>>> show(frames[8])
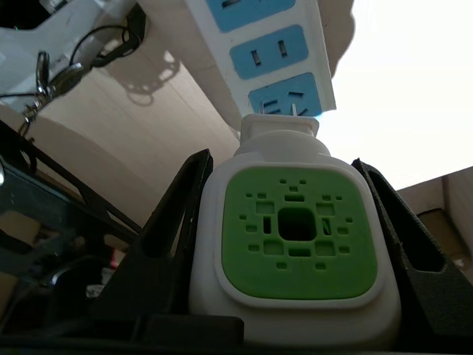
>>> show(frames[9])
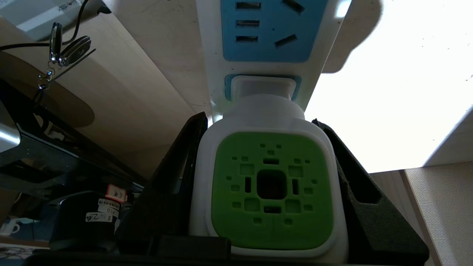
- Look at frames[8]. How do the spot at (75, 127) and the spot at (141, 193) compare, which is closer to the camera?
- The spot at (75, 127).
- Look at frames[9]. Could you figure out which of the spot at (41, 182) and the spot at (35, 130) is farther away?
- The spot at (41, 182).
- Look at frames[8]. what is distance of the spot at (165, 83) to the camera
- 1.032 metres.
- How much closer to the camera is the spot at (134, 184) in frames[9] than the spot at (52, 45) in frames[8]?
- 0.254 metres.
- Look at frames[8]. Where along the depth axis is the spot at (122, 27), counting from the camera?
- 0.692 metres.
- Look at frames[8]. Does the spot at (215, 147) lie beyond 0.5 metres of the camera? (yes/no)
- Yes.
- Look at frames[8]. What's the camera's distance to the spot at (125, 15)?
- 0.674 metres.
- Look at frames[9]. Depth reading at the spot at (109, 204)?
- 0.400 metres.
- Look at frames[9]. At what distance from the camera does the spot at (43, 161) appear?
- 0.335 metres.
